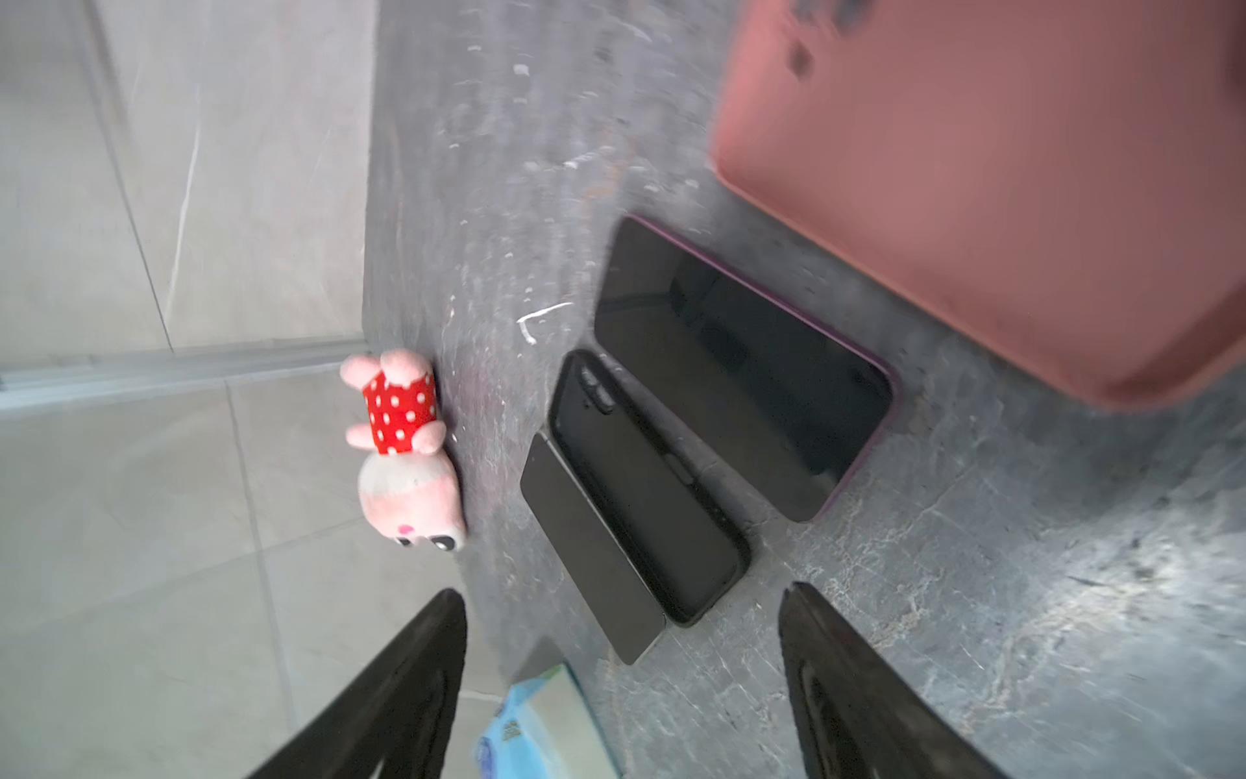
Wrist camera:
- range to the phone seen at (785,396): 7 inches.
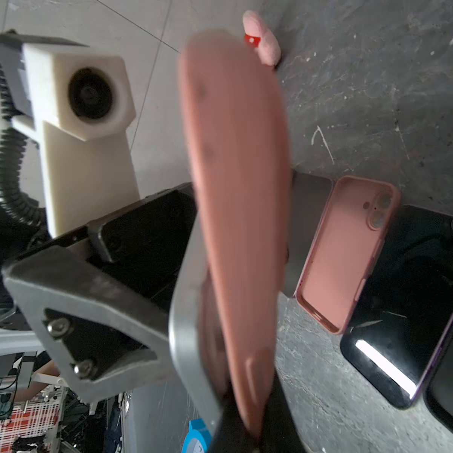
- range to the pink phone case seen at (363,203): 11 inches.
